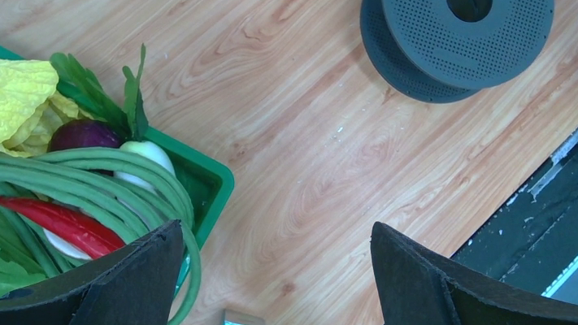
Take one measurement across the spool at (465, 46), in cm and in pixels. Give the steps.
Physical size ~ 19.1 cm
Edges: (365, 46), (543, 46)
Apparent size = 543 - 365 = 178 px
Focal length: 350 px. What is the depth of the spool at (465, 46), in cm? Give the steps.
Depth = focal length * physical size / apparent size = 350 * 19.1 / 178 = 37.6 cm
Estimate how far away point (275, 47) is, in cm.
41.5
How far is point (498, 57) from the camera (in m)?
0.38
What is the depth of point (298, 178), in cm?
41.7
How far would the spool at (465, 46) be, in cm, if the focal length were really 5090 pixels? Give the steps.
Depth = focal length * physical size / apparent size = 5090 * 19.1 / 178 = 546.2 cm
